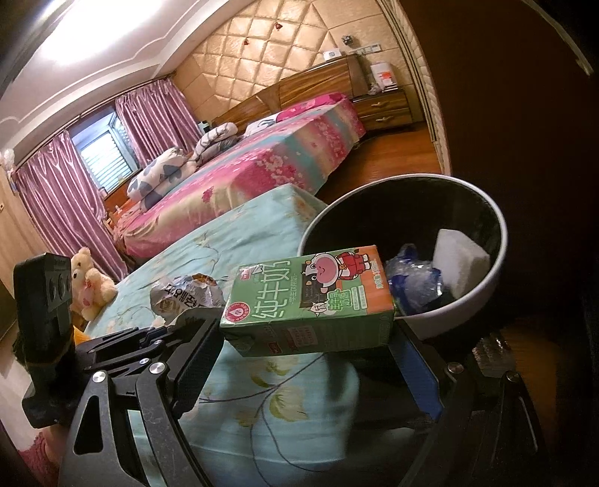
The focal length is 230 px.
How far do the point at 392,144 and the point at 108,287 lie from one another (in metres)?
1.922

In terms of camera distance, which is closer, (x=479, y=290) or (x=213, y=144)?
(x=479, y=290)

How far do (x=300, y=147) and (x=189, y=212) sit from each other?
22.91 inches

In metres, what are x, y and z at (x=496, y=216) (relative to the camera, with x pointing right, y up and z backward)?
(0.143, 0.031, -0.126)

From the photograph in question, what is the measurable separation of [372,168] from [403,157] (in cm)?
23.6

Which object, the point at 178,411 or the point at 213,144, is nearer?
the point at 178,411

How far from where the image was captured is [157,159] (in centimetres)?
138.2

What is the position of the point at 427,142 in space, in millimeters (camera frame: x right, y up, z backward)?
(908, 856, -1387)

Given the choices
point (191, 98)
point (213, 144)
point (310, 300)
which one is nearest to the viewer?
point (310, 300)

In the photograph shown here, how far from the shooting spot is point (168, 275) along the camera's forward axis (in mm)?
381

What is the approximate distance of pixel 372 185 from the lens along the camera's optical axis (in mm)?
236

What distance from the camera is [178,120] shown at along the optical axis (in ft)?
7.426

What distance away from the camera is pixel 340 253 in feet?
0.377

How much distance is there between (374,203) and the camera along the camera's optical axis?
242mm

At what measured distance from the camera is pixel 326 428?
0.371ft

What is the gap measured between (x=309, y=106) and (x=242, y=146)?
2.640ft

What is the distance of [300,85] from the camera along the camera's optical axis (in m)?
1.818
